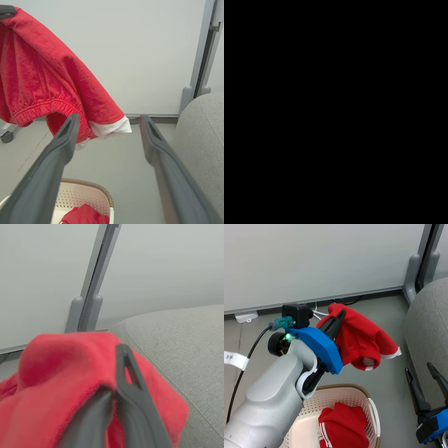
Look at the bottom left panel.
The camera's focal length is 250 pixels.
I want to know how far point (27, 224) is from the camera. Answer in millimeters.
It's roughly 563 mm from the lens.
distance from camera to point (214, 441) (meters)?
It's roughly 0.389 m from the lens.
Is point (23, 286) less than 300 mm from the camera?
no
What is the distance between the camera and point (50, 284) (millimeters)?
The camera is 703 mm from point (50, 284).
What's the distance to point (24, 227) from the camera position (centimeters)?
Roughly 56.4 cm from the viewpoint.
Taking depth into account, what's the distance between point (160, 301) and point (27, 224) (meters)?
About 0.669 m, straight-line.
